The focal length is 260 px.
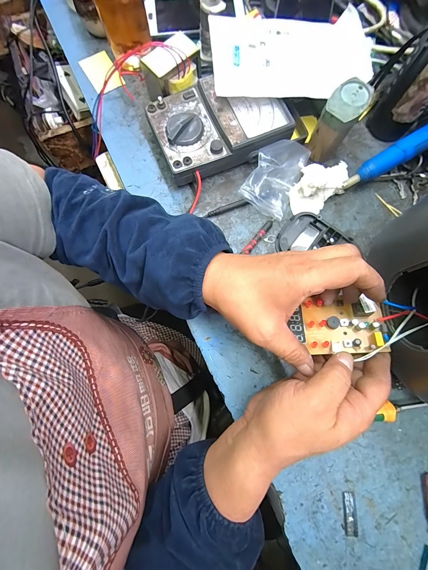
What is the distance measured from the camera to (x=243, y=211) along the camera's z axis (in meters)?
0.35

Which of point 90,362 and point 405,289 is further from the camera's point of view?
point 405,289

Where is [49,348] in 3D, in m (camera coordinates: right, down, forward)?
(-0.144, 0.056, 0.227)

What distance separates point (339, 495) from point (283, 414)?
155 mm

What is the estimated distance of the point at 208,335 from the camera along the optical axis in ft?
1.03

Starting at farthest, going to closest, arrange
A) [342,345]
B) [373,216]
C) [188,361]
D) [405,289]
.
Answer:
1. [188,361]
2. [373,216]
3. [405,289]
4. [342,345]

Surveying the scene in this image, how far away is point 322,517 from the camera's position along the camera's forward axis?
0.27 metres

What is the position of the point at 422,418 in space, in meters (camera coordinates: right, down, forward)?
(0.236, 0.151, 0.294)

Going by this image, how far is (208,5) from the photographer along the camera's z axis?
0.34 m

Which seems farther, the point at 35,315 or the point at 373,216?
the point at 373,216

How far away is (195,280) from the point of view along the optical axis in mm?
240

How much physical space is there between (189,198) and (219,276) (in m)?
0.16

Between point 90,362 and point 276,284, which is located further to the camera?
point 90,362

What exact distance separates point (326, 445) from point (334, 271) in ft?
0.46

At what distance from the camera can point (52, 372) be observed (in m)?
0.22

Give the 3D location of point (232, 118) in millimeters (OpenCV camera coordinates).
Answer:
(23, -206, 322)

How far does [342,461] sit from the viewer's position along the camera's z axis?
11.24 inches

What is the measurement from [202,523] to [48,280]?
0.914ft

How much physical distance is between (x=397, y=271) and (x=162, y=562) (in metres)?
0.35

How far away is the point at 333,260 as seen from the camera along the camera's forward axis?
0.705 ft

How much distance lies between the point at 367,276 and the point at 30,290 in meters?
0.30

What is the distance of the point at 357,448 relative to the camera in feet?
0.94

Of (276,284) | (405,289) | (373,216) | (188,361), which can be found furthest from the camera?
(188,361)
